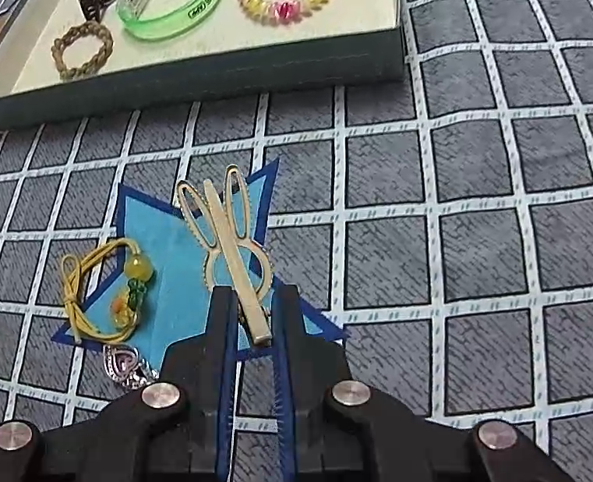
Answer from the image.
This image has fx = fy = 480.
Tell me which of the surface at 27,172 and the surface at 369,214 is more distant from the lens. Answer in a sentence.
Checking the surface at 27,172 against the surface at 369,214, the farther from the camera turns out to be the surface at 27,172.
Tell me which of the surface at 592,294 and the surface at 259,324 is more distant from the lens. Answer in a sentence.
Checking the surface at 592,294 against the surface at 259,324, the farther from the camera turns out to be the surface at 592,294.
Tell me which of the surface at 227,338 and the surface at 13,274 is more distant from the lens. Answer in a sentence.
Checking the surface at 227,338 against the surface at 13,274, the farther from the camera turns out to be the surface at 13,274.
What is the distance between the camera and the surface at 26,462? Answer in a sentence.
The camera is separated from the surface at 26,462 by 6.1 centimeters.
